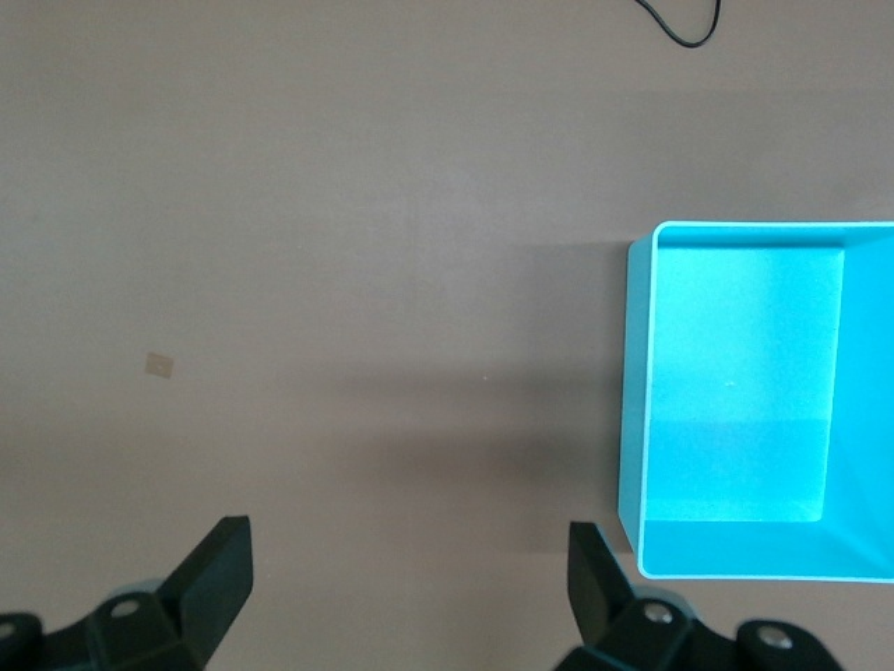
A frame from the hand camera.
Measured left/right from the fingertips, the bin at (636, 406) sits 7.5 inches right.
The remaining forward travel before the fingers are even with the bin at (636, 406) is 13.4 inches.
